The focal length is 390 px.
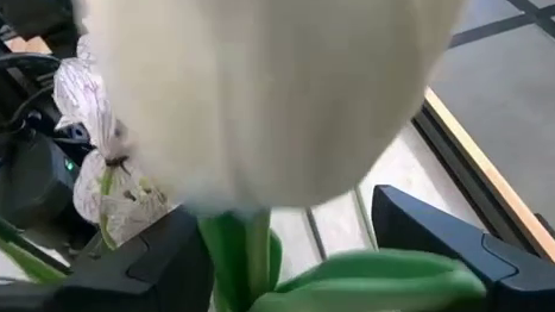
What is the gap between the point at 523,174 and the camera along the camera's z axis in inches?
48.52

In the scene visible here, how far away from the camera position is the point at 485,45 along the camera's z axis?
61.74 inches

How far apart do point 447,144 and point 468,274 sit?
13.11 inches

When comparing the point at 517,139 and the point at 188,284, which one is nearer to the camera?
the point at 188,284

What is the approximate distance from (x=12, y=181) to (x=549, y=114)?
1.56 metres

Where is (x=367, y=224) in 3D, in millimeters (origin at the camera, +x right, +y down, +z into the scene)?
(81, 61, 353)

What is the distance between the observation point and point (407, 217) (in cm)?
8.8

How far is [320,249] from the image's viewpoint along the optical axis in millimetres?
349

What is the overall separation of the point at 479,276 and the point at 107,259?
62 millimetres

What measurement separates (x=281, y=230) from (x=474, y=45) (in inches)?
60.98

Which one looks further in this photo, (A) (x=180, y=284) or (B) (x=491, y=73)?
(B) (x=491, y=73)

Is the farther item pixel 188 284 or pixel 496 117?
pixel 496 117

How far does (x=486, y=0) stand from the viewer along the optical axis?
5.652ft

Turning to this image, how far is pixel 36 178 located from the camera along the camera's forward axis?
0.23 metres

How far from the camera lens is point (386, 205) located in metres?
0.10

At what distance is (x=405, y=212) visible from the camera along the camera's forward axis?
88 mm

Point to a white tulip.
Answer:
(262, 60)

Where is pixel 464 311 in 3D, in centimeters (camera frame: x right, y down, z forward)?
(3.3, 2.7, 7.0)
